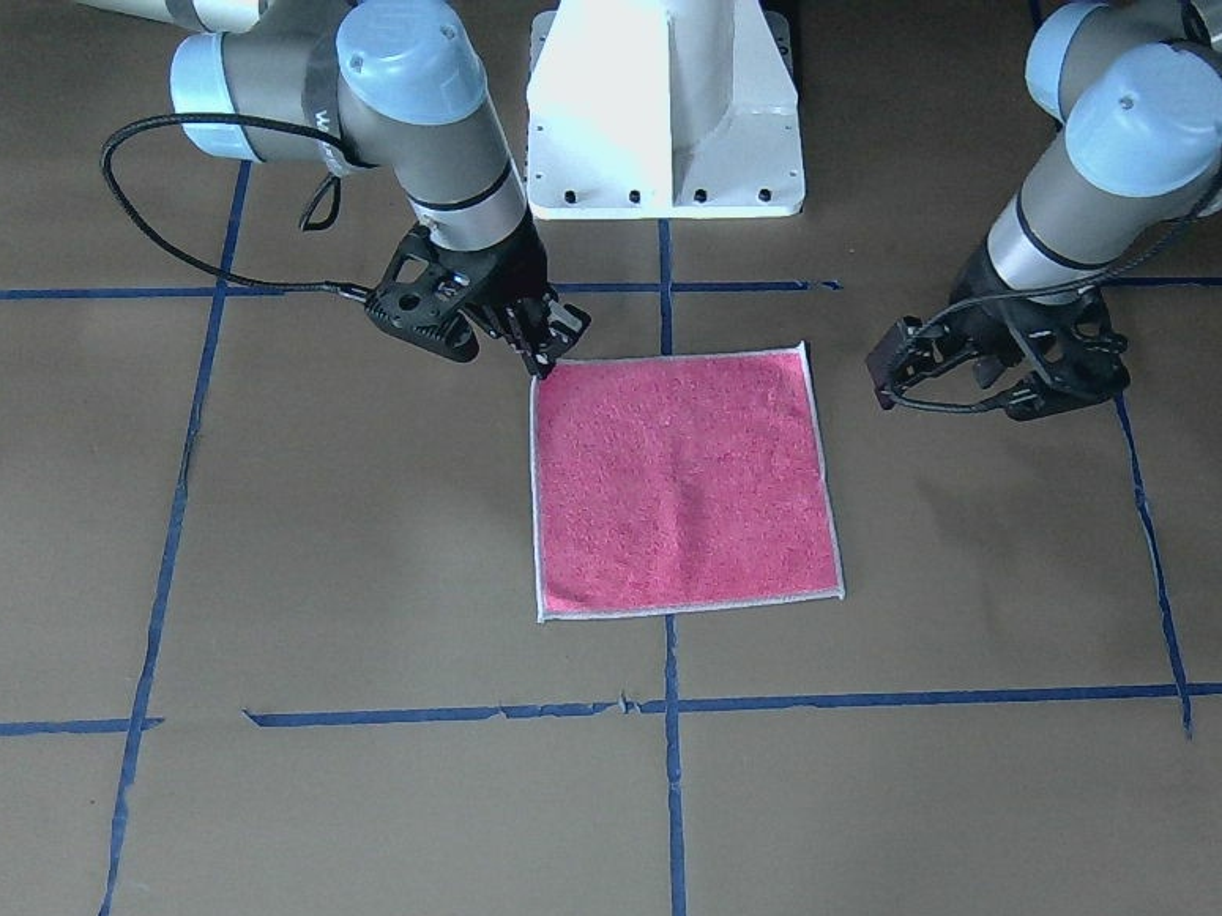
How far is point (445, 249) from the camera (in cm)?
74.5
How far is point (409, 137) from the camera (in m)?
0.655
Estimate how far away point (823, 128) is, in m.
1.078
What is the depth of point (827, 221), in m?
1.031
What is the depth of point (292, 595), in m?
0.857
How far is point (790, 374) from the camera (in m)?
0.958
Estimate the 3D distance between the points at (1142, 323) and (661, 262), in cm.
44.9
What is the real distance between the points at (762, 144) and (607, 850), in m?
0.682
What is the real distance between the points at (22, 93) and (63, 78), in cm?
4.1
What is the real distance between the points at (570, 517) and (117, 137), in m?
0.607
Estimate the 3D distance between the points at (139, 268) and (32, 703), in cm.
40.6
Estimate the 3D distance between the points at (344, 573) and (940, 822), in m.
0.505
